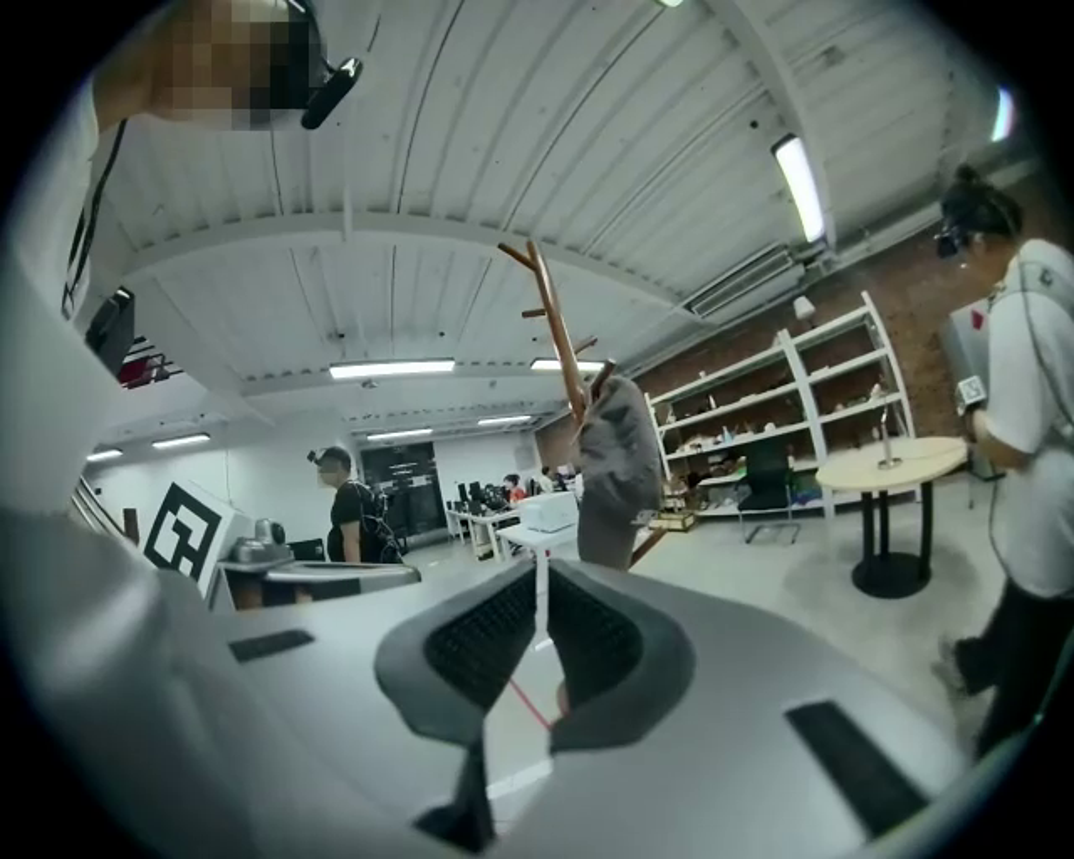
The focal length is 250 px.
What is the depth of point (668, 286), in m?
2.421
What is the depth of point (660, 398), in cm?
334.1
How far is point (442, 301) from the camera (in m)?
2.008
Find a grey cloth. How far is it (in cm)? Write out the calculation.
Location: (621, 457)
Edge pixels: (582, 472), (658, 473)
Span in pixels = √((658 − 582)² + (473 − 472)²) = 76 px
True span ≈ 9.3 cm
Distance = focal length × true span / span in pixels = 250 × 9.3 / 76 = 30.6 cm
